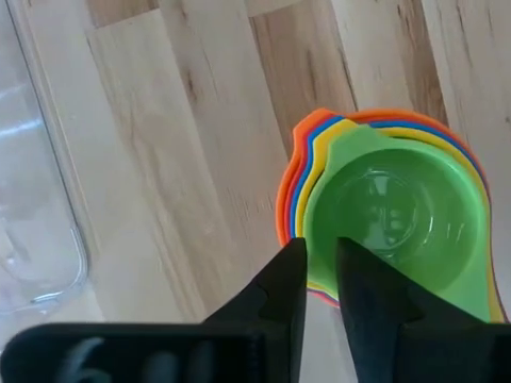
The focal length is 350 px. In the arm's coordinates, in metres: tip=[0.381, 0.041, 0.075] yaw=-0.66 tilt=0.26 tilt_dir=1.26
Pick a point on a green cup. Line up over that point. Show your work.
Green cup: pixel (395, 197)
Where the gripper would land: (325, 244)
Offset right in the image: about 0.028 m
Offset up in the image: about 0.015 m
Image right, in the arm's axes = (cos(yaw), sin(yaw)) = (cos(-0.66), sin(-0.66)) = (0.790, -0.613)
Image up, in the arm's axes = (-sin(yaw), cos(yaw)) = (0.613, 0.790)
Move = offset right * image right + offset up * image up = 0.028 * (0.790, -0.613) + 0.015 * (0.613, 0.790) = (0.031, -0.005) m
New position = tip + move = (0.381, 0.041) + (0.031, -0.005) = (0.412, 0.036) m
Length of the move = sqrt(0.031^2 + (-0.005)^2) = 0.031 m
Already lined up (within 0.02 m)? 0.031 >= 0.02, so no
